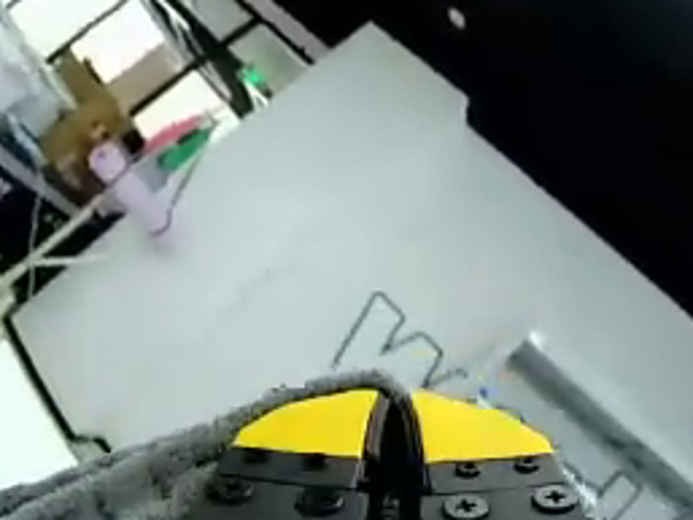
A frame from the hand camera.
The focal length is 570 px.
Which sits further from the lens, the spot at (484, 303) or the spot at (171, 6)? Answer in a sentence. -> Checking the spot at (171, 6) against the spot at (484, 303), the farther from the camera turns out to be the spot at (171, 6).
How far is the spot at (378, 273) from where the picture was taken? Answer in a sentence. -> The range from the camera to the spot at (378, 273) is 2.71 m.
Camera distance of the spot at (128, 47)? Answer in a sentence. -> From the lens, the spot at (128, 47) is about 3.96 m away.
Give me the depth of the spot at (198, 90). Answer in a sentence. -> In this image, the depth of the spot at (198, 90) is roughly 3.73 m.
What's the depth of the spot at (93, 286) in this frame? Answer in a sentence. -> The spot at (93, 286) is at a depth of 2.64 m.
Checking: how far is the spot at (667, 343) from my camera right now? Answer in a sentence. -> In camera coordinates, the spot at (667, 343) has a depth of 2.50 m.
